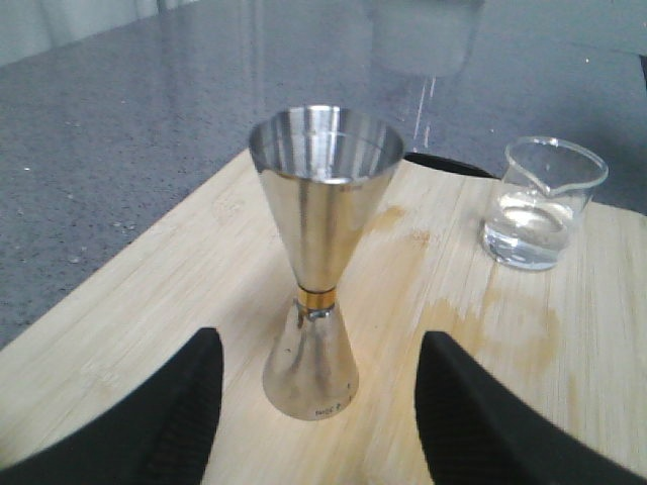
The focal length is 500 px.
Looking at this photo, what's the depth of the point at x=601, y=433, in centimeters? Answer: I'd estimate 20 cm.
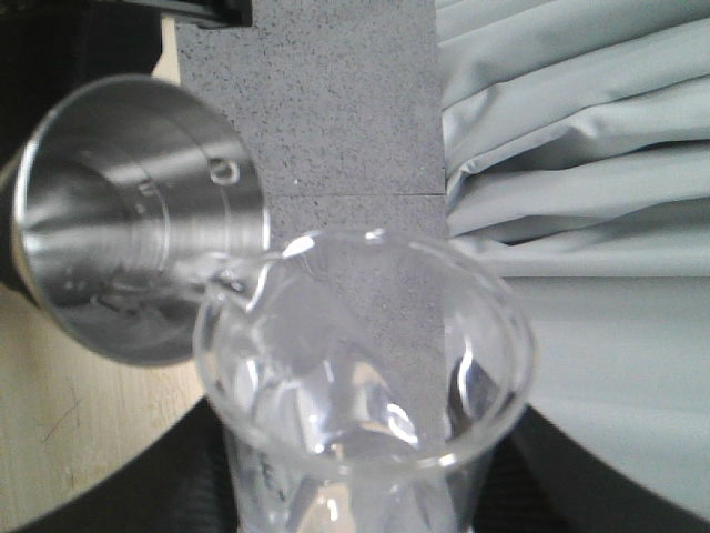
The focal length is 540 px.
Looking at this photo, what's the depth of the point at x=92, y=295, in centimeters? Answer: I'd estimate 10 cm.
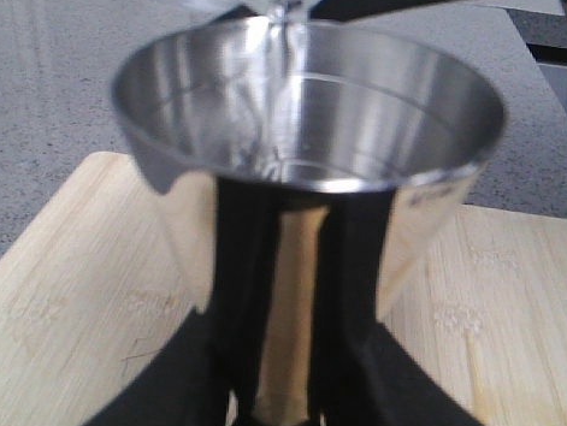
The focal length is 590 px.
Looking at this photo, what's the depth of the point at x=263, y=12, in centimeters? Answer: I'd estimate 9 cm.
